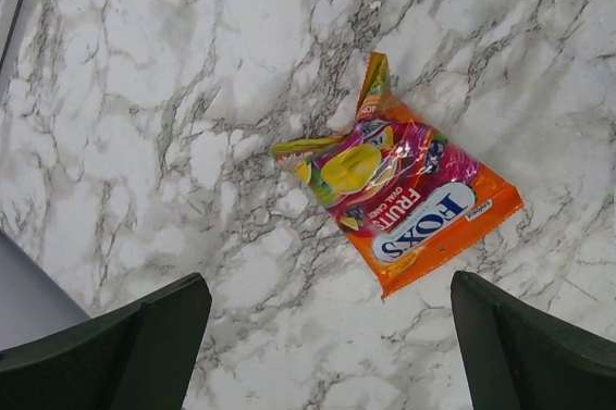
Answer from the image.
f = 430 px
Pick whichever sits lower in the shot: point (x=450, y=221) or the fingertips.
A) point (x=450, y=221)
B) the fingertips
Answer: B
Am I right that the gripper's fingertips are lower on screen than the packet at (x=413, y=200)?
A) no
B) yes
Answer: B
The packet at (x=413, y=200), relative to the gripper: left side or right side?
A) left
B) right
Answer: B
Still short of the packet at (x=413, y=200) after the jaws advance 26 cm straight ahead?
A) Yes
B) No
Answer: B
